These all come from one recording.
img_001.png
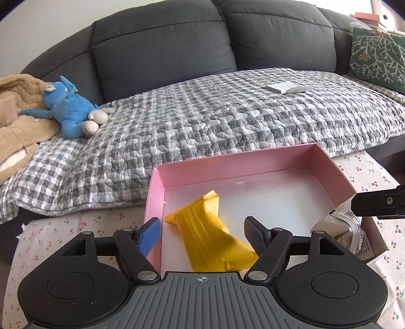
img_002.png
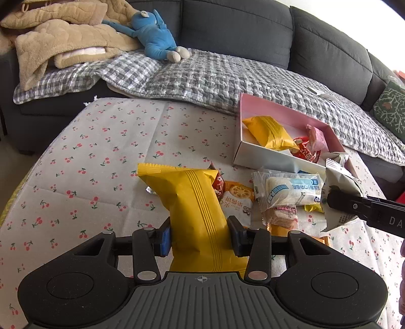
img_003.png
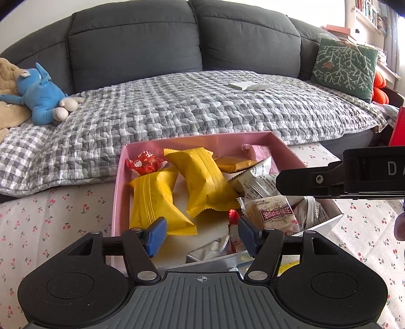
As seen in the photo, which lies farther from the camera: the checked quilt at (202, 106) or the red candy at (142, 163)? The checked quilt.
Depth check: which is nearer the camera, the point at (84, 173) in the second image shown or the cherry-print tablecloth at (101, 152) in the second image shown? The point at (84, 173) in the second image shown.
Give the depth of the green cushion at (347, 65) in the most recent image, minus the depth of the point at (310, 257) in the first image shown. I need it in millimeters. 587 millimetres.
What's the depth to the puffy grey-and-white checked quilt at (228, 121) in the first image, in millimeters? Approx. 317 millimetres.
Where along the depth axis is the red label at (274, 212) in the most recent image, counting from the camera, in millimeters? Approx. 168 millimetres.
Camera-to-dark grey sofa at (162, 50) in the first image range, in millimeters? Approx. 597 millimetres.
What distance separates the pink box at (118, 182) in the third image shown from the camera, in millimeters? Approx. 211 millimetres.
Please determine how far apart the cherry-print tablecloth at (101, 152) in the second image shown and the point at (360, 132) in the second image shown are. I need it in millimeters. Approx. 714 millimetres.
